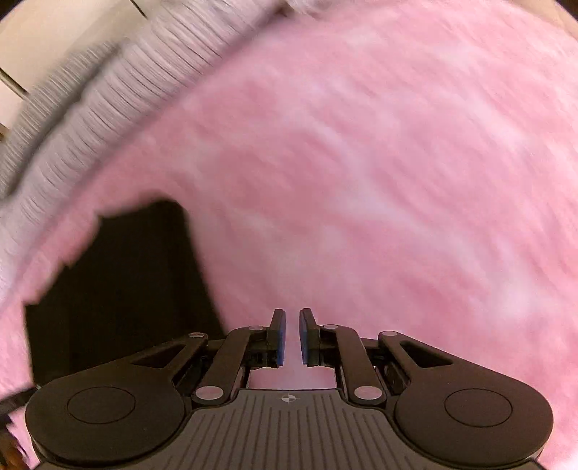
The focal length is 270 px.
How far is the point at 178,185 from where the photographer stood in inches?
10.52

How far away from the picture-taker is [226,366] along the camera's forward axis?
6.9cm

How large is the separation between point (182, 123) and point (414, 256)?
316 mm

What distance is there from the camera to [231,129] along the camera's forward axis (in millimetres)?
269

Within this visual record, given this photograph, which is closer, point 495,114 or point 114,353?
point 495,114

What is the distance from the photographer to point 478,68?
7.67 inches

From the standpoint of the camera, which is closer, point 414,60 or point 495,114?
point 495,114

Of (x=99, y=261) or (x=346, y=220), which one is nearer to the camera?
(x=346, y=220)

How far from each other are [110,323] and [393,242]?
10.87 inches

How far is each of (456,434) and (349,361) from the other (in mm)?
39

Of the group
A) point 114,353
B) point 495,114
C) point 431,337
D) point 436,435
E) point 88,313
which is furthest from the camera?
point 88,313

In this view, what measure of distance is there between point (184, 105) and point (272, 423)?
39.7cm

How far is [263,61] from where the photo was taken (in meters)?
0.30

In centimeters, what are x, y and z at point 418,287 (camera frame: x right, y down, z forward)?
(8.4, 2.4, 16.0)

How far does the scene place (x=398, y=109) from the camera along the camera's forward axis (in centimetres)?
21.1

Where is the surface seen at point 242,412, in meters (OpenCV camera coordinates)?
(-0.010, 0.035, 0.050)

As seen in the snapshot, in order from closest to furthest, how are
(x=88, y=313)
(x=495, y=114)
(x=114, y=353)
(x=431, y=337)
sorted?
(x=431, y=337)
(x=495, y=114)
(x=114, y=353)
(x=88, y=313)

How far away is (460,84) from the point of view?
19.7cm

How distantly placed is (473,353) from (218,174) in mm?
262

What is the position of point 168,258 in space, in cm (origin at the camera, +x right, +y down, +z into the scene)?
(-11.0, 0.7, 22.6)

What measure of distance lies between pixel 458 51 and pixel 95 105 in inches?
19.77

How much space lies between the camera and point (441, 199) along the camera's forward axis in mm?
173

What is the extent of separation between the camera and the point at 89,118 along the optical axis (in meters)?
0.28
